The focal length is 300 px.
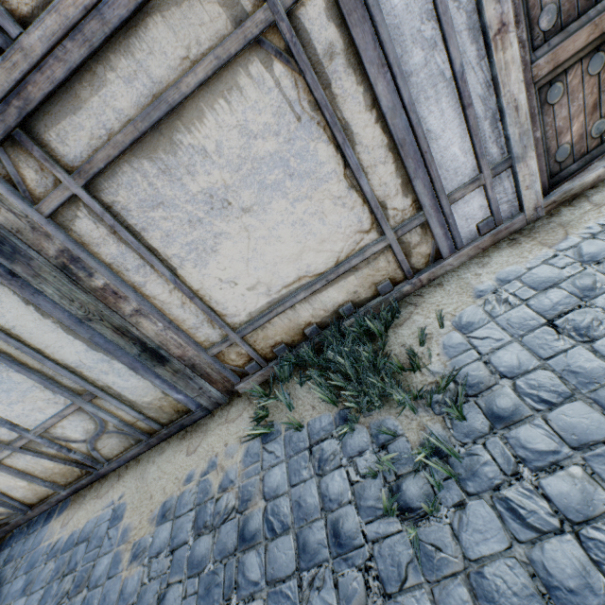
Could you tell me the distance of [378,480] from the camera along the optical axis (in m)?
2.02

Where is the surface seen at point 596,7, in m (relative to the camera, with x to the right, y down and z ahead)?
(2.08, -2.08, 2.13)

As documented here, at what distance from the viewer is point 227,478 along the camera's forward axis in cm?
274

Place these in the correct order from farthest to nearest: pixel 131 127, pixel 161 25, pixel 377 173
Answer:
1. pixel 377 173
2. pixel 131 127
3. pixel 161 25

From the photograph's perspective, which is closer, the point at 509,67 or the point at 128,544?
the point at 509,67

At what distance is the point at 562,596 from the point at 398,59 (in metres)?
3.02

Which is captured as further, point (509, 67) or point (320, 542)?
point (509, 67)

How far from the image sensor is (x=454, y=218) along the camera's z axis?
271cm

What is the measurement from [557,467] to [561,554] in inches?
15.1

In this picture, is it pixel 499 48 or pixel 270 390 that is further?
pixel 270 390

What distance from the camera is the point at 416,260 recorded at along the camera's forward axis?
2.92m

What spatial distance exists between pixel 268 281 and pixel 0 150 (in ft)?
6.72

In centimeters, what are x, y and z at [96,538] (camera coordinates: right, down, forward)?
(-215, 246, 316)

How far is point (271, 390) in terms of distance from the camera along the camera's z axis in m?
3.16

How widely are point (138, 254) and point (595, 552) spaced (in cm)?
326

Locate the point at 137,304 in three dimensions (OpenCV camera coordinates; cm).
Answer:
(-150, 2, 275)

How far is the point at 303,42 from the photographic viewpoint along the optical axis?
1.95m

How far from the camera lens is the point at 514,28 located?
79.3 inches

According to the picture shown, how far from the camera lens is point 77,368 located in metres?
2.98

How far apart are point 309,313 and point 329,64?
2001 mm

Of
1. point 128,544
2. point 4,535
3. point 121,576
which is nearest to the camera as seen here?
point 121,576

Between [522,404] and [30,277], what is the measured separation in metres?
3.67

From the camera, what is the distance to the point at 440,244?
111 inches
